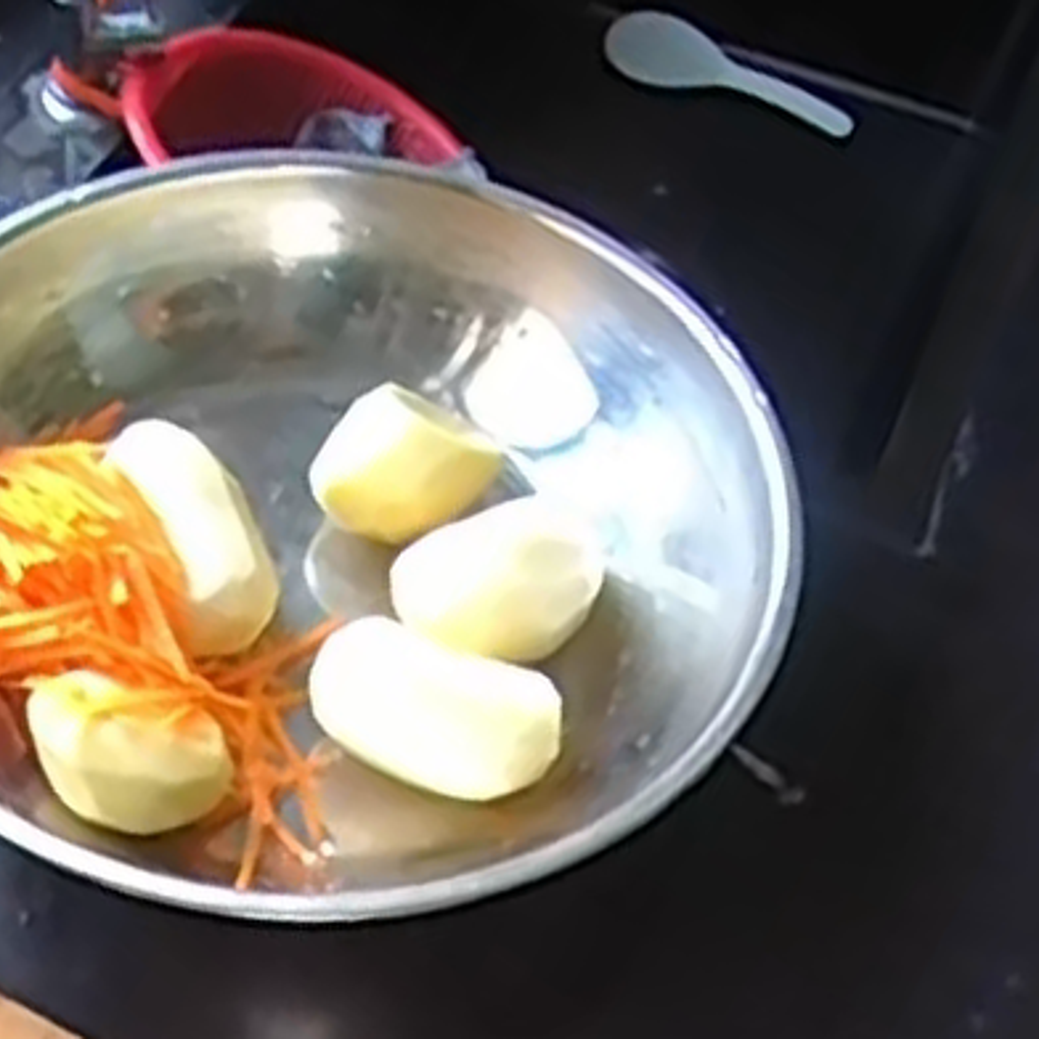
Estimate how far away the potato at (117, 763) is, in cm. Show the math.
Edges: (24, 711), (231, 791)
Physical size ≈ 6.9 cm
Size in the image = √((231 - 24)² + (791 - 711)²) = 222 px
Focal length ≈ 1700 px
Distance from the camera = focal length · physical size / size in the image = 1700 · 6.9 / 222 = 52.8 cm
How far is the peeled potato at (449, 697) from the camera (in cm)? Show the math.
Edges: (310, 668), (558, 756)
Physical size ≈ 8.5 cm
Size in the image = √((558 - 310)² + (756 - 668)²) = 263 px
Distance from the camera = focal length · physical size / size in the image = 1700 · 8.5 / 263 = 54.9 cm
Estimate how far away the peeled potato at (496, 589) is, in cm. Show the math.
Edges: (389, 578), (605, 578)
Physical size ≈ 7.4 cm
Size in the image = 605 - 389 = 216 px
Distance from the camera = focal length · physical size / size in the image = 1700 · 7.4 / 216 = 58.2 cm
